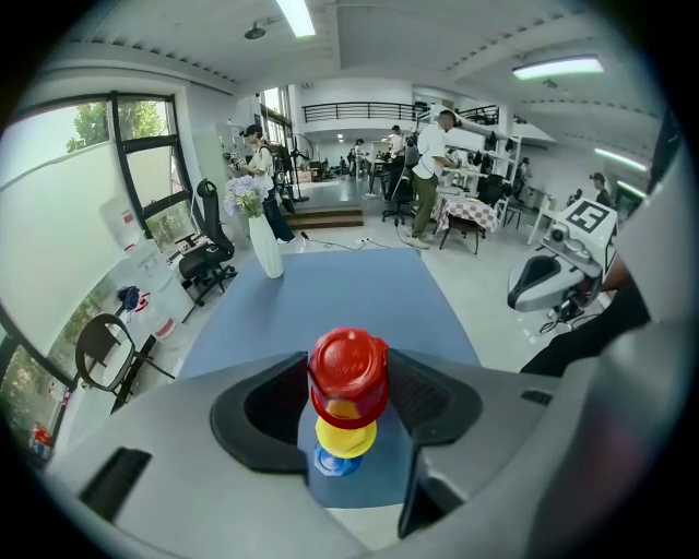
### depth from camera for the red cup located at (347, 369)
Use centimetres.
9.2

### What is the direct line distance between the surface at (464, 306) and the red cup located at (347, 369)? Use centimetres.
170.4

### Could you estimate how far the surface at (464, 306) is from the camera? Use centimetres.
135.1

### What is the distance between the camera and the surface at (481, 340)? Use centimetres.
107.1

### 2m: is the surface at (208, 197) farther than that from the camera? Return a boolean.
False

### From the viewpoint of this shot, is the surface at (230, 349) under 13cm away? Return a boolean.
False

